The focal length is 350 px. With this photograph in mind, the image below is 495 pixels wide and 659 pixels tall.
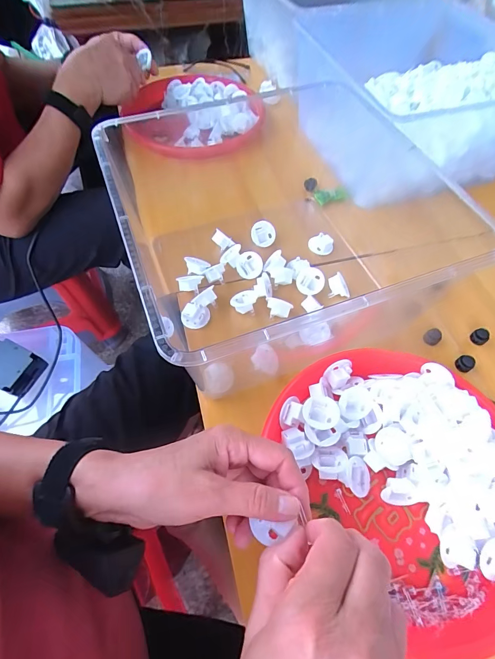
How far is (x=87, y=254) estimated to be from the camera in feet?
1.776

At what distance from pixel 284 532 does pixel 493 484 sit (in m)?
0.200

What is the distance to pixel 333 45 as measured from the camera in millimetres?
609

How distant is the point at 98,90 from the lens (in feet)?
1.543

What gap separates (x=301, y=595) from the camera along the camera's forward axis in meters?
0.157

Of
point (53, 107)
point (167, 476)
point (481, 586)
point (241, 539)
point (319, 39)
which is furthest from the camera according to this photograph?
point (319, 39)

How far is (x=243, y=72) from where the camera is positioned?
0.684 meters

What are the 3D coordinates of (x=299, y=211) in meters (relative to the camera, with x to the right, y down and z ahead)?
(0.077, -0.176, 0.522)

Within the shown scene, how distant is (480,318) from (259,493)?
13.35 inches

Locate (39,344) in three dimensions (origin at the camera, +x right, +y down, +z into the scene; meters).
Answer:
(-0.383, 0.028, 0.647)

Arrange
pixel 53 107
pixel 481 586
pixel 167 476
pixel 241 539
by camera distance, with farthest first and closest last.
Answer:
1. pixel 53 107
2. pixel 481 586
3. pixel 241 539
4. pixel 167 476

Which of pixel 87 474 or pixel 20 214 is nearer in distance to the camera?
pixel 87 474

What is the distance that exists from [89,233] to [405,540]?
544 millimetres

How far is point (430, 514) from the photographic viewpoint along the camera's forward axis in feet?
0.979

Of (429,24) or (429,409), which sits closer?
(429,409)

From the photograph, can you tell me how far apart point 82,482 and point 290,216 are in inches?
17.03

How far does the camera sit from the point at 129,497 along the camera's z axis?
0.212 m

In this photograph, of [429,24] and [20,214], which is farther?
[429,24]

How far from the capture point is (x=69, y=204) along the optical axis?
54.3cm

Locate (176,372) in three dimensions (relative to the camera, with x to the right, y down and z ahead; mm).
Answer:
(-94, 57, 463)

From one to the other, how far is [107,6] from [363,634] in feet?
3.196

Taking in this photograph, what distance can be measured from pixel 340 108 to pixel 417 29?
0.968ft

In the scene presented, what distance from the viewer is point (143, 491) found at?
211 mm
